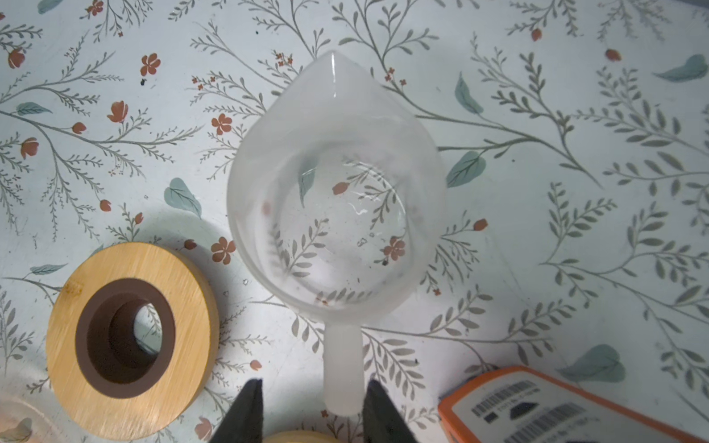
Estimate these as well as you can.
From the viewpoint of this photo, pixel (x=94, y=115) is 19.7 cm away.
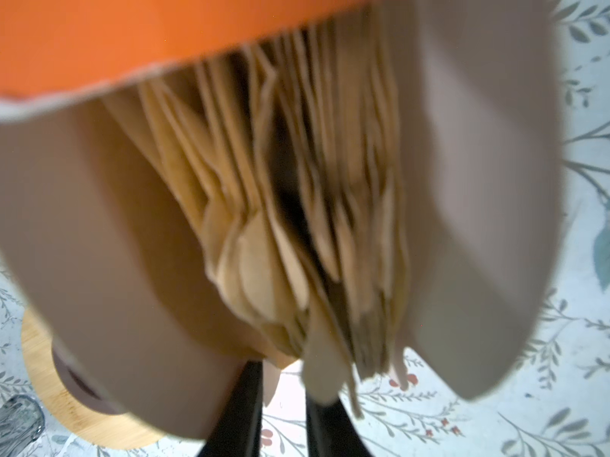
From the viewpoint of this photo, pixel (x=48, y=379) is 13.0 cm away.
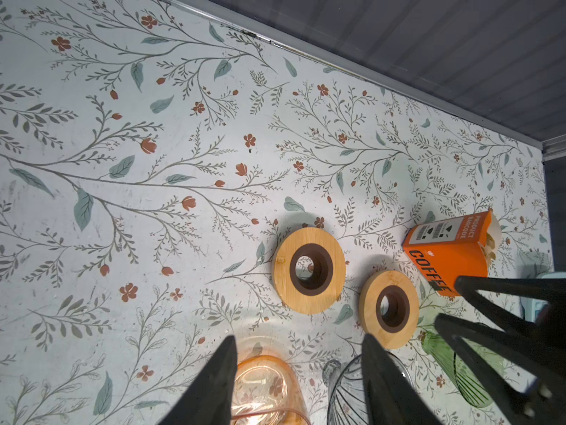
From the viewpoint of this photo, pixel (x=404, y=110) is 42.0 cm away.
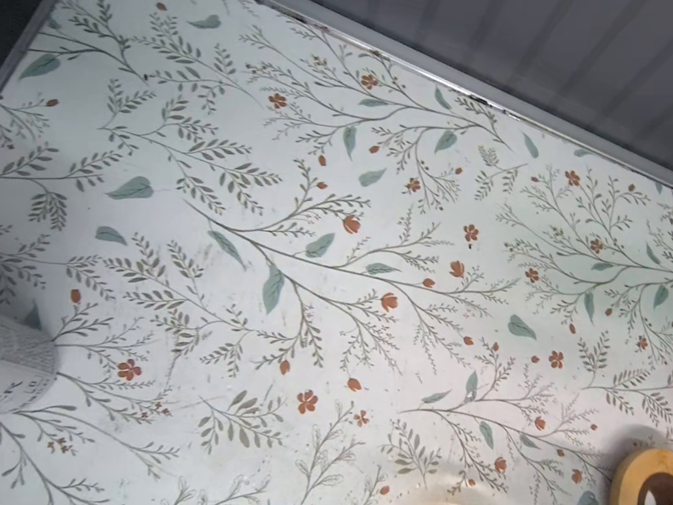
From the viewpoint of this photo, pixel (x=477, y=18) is 45.7 cm away.
